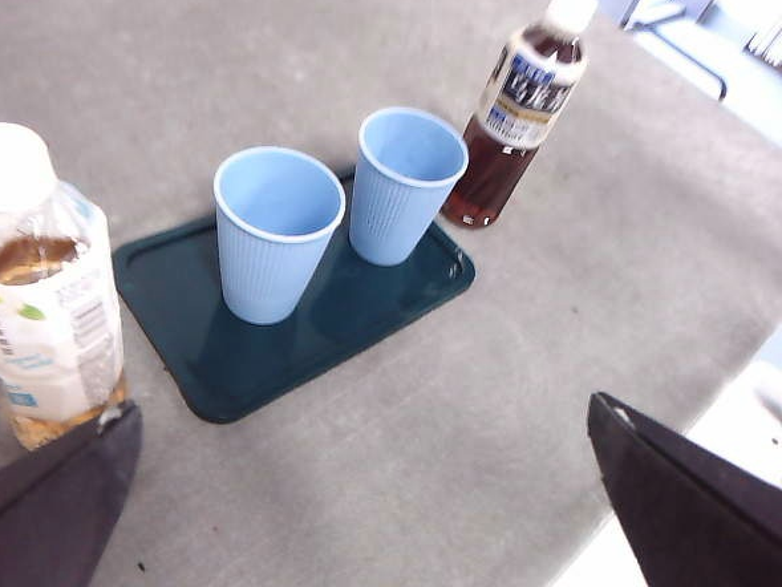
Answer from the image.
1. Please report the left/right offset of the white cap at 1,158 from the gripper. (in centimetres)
13.4 centimetres left.
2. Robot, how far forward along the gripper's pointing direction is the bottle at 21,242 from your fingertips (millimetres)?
About 128 millimetres.
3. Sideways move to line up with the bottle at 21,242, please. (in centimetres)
It's 14.0 centimetres left.
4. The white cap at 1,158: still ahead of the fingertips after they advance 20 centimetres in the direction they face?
nope
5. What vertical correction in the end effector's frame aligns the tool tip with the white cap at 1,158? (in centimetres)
It's 3.2 centimetres up.
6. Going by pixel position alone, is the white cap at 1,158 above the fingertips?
Yep.
